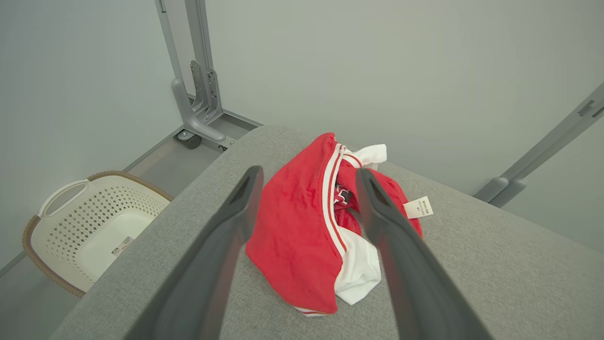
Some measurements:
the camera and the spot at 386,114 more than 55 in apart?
No.

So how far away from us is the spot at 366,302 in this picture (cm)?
24.5

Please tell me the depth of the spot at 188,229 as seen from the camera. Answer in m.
0.284

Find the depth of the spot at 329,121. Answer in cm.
69.8

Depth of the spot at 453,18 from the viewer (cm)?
43.3

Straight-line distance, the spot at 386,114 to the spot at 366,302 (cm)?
49.3

